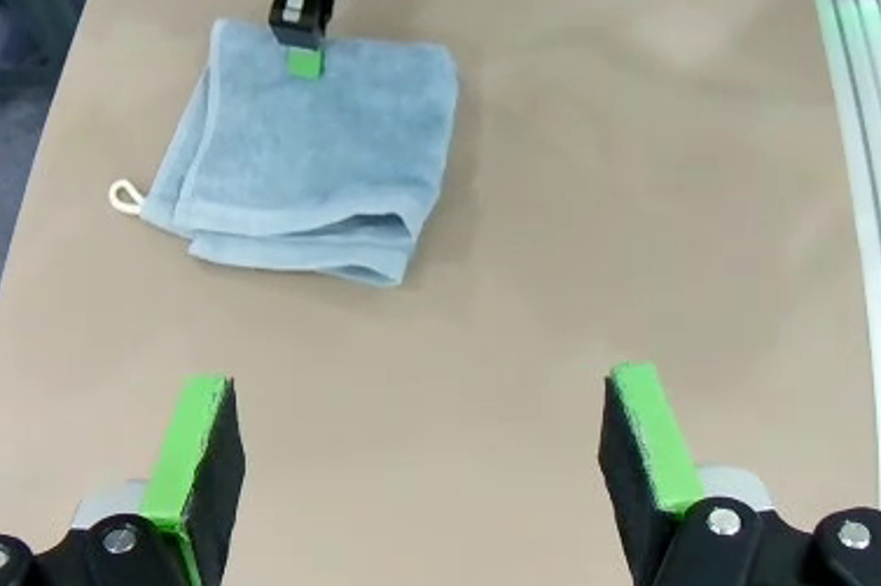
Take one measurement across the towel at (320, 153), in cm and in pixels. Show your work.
Actual size ≈ 19.2 cm
Endpoints: (177, 134), (443, 170)
Size in the image = √((443 − 177)² + (170 − 134)²) = 268 px
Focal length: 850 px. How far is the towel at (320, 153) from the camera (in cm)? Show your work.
Depth = focal length × actual size ÷ size in the image = 850 × 19.2 ÷ 268 = 60.9 cm
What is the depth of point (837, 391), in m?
0.508
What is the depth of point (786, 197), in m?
0.571
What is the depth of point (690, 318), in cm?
53.2
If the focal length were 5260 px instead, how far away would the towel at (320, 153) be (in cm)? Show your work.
Depth = focal length × actual size ÷ size in the image = 5260 × 19.2 ÷ 268 = 376.8 cm
